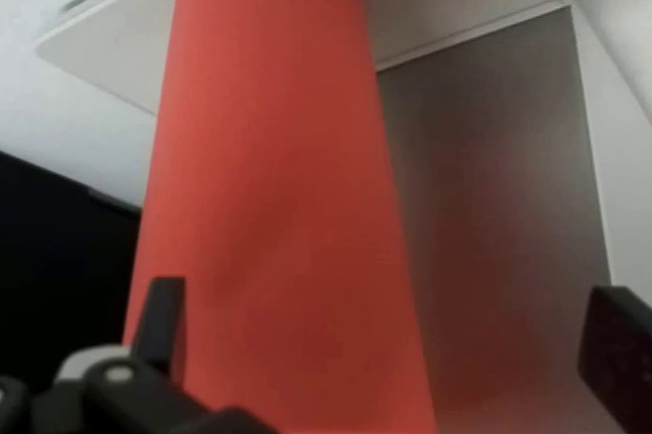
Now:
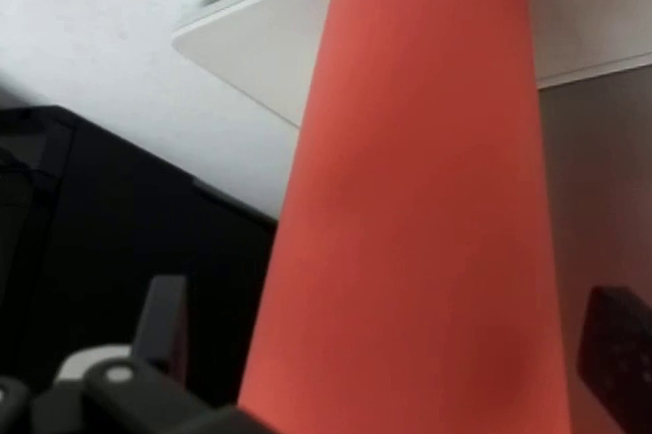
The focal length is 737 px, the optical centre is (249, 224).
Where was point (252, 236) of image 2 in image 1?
hidden
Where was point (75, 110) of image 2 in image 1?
out of view
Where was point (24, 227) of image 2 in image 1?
out of view
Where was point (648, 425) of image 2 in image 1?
on the gripper
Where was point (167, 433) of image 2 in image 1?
on the gripper
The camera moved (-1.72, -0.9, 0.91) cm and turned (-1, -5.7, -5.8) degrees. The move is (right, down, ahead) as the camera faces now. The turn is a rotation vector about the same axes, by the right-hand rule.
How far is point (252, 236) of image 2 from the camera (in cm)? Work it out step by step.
Same point in image 1: hidden, so can't triangulate
Depth ≈ 51.6 cm
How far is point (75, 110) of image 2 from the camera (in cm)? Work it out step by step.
Same point in image 1: out of view, so can't triangulate
Depth ≈ 41.1 cm
